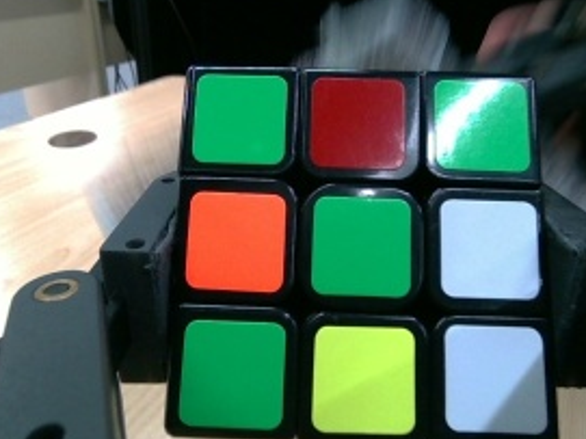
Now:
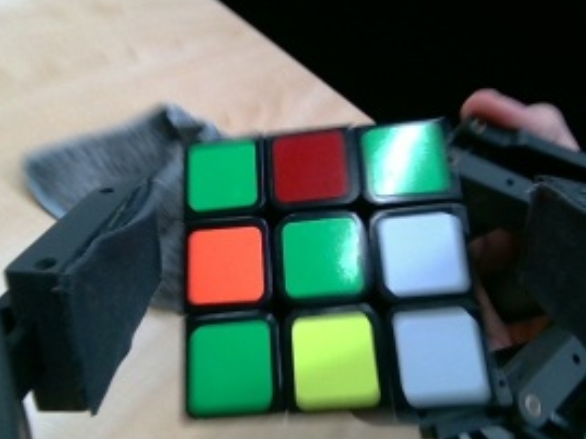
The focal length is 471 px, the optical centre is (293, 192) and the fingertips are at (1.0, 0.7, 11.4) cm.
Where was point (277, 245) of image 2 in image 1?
[306, 224]
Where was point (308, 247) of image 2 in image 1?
[345, 231]
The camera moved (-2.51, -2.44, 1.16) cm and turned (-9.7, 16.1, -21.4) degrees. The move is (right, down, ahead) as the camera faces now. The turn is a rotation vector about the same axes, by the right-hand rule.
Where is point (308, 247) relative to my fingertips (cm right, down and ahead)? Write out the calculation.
Match in image 1: (345, 231)
Lens distortion: small
Corrected for the turn = (345, 231) rotated by (9.7, -16.1, 21.4) degrees = (211, 144)
Shift in y = 144 − 247 = -103 px
Pixels from centre = 144 − 192 = -48 px
Depth = (focal length × move down − pixels from centre × move ahead) / shift = (471 × (-2.44) − (-48) × 1.16) / (-103) = (-1149.24 − (-55.68)) / (-103) = -1093.56 / (-103) = 10.6 cm
Right of the camera = (x − centre x) × depth / focal length = (308 − 293) × 10.6 / 471 = 0.3 cm
Down from the camera = (y − centre y) × depth / focal length = (247 − 192) × 10.6 / 471 = 1.2 cm
From the fingertips = (right, down, depth) − fingertips = (0.3, 1.2, 10.6) − (1.0, 0.7, 11.4) = (-0.7, 0.5, -0.8) cm
Is that point where the fingertips would close? yes
